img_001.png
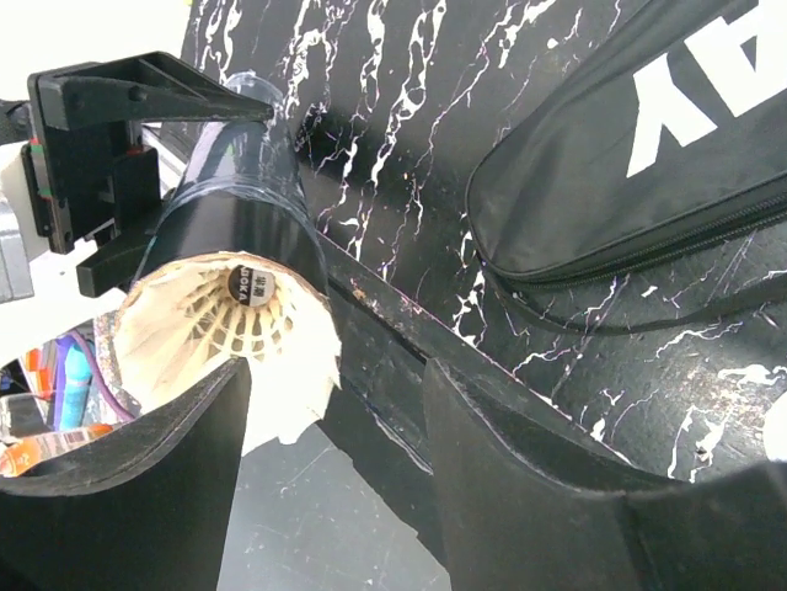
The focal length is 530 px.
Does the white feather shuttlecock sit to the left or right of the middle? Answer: Left
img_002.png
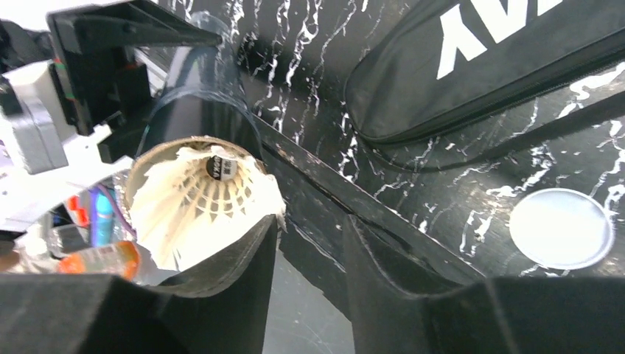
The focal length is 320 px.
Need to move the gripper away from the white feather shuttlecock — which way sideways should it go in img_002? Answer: Right
